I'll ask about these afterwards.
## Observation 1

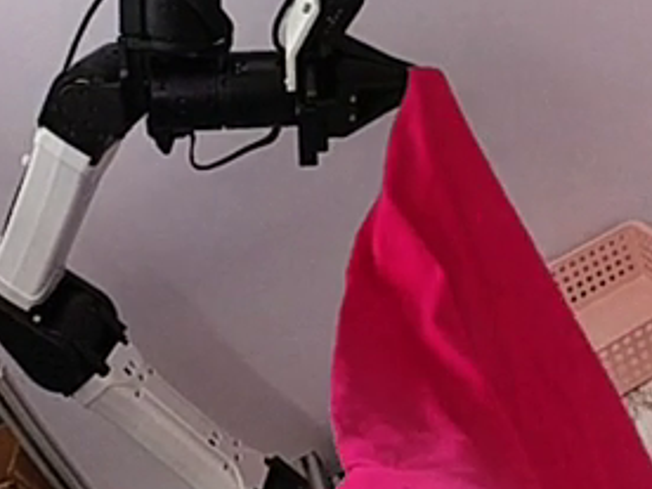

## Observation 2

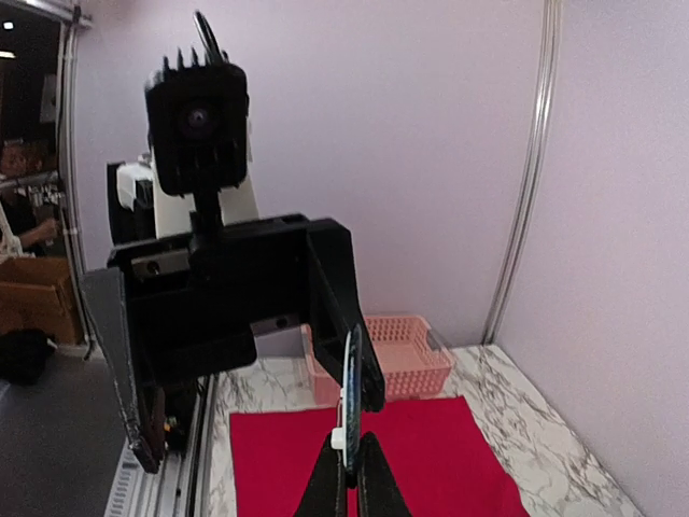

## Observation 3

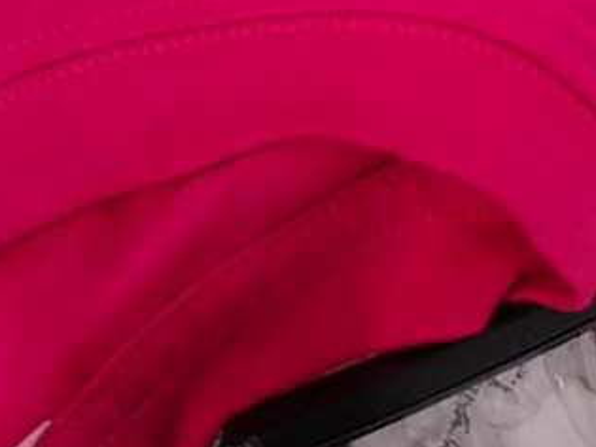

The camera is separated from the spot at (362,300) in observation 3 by 3.5 in.
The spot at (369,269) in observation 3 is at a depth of 3.4 in.
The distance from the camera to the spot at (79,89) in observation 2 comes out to 21.4 in.
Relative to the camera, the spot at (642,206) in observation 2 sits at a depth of 19.6 in.
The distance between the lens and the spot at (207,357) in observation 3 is 3.3 in.
